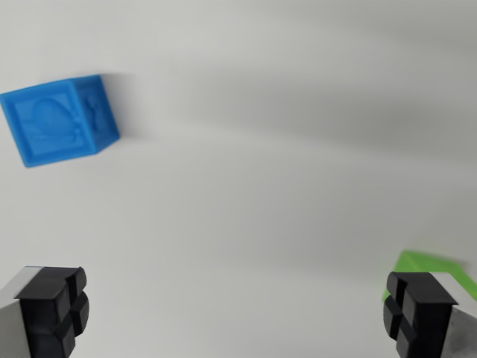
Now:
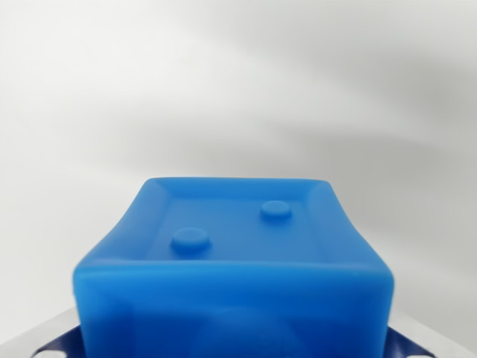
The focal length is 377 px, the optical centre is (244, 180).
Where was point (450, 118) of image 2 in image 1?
[274, 83]
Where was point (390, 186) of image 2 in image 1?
[245, 139]
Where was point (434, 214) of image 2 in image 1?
[283, 154]
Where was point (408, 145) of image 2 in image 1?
[250, 107]
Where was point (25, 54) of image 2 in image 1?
out of view
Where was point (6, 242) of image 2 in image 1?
out of view
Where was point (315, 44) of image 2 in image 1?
[166, 46]
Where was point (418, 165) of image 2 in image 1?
[261, 121]
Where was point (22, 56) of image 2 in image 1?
out of view
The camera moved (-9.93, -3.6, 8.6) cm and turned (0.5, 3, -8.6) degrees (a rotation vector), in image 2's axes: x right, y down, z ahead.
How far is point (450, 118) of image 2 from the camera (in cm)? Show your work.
Match in image 1: (274, 83)
Lens distortion: small
With the camera's turn undone = (274, 83) rotated by (-0.5, -3, 8.6) degrees = (268, 91)
Disparity in x = 268 - 450 = -182 px
Pixels from centre = 268 - 244 = 24 px
Depth = (focal length * move right - pixels from centre * move ahead) / disparity = (377 * (-9.93) - 24 * 8.6) / (-182) = (-3743.61 - 206.4) / (-182) = -3950.01 / (-182) = 21.7 cm
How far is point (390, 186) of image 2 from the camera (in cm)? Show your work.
Match in image 1: (245, 139)
Lens distortion: small
With the camera's turn undone = (245, 139) rotated by (-0.5, -3, 8.6) degrees = (231, 141)
Disparity in x = 231 - 390 = -159 px
Pixels from centre = 231 - 244 = -13 px
Depth = (focal length * move right - pixels from centre * move ahead) / disparity = (377 * (-9.93) - (-13) * 8.6) / (-159) = (-3743.61 - (-111.8)) / (-159) = -3631.81 / (-159) = 22.8 cm
